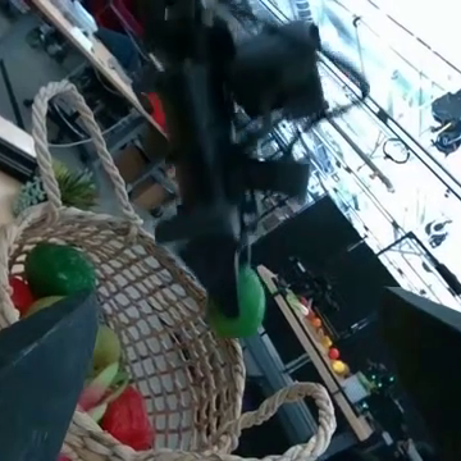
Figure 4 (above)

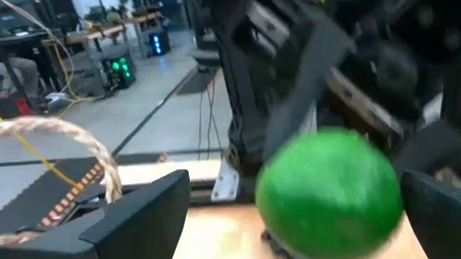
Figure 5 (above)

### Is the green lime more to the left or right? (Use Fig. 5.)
right

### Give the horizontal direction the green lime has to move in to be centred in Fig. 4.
right

